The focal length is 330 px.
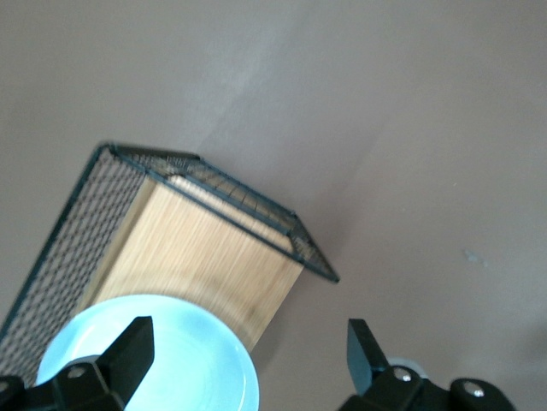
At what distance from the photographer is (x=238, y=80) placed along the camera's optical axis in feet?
1.37

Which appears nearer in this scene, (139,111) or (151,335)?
(151,335)

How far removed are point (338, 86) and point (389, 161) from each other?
4.67 inches

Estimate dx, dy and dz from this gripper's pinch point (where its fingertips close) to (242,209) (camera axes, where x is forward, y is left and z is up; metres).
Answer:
(0.088, 0.014, 0.058)

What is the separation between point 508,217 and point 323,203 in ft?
0.86

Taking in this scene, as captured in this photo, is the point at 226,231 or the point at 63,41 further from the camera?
the point at 63,41

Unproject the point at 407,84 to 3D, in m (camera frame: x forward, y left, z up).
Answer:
(0.425, -0.170, 0.158)

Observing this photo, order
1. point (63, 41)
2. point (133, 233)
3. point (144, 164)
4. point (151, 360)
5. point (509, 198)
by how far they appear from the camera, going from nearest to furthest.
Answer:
point (151, 360) → point (144, 164) → point (133, 233) → point (63, 41) → point (509, 198)

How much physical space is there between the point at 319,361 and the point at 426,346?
0.16 m

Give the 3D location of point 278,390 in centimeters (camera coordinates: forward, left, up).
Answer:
(48.3, -0.4, -26.9)

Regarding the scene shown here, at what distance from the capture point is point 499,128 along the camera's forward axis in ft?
1.44

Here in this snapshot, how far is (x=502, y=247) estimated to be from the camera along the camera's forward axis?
463 millimetres

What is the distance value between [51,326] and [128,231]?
0.19 m

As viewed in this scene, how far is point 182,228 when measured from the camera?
27.8 centimetres

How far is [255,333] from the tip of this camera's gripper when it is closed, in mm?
141

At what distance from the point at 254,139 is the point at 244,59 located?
0.324 ft

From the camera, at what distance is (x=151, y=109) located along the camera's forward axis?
41.8cm

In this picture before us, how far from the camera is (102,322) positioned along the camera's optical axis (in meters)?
0.28

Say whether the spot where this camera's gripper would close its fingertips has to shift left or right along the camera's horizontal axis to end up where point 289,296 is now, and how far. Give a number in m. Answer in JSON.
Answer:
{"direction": "right", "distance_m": 0.030}

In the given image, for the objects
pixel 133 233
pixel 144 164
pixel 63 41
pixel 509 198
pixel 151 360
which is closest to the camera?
pixel 151 360

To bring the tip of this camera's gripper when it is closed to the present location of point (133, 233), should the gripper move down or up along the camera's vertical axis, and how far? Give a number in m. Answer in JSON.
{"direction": "up", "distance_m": 0.038}

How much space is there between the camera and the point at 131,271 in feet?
0.93

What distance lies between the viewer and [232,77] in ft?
1.36

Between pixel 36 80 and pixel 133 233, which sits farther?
pixel 36 80

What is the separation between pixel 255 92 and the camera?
1.377 feet

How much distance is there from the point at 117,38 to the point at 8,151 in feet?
0.66

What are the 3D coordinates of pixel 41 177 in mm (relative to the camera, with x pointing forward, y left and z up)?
(424, 303, 38)
